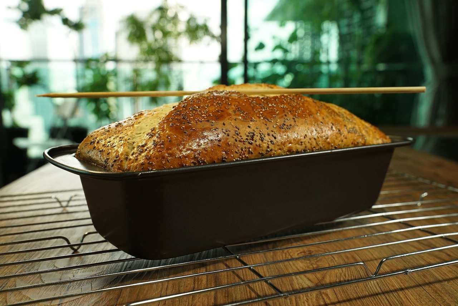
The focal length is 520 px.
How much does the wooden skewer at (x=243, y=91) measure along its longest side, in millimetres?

341mm.

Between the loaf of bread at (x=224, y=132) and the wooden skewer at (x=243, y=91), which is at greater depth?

The wooden skewer.

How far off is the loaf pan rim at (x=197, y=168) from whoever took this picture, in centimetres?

33.1cm.

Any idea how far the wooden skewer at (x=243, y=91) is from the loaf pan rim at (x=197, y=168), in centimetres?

13.4cm.

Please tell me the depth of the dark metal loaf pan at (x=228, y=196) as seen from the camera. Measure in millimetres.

361mm.

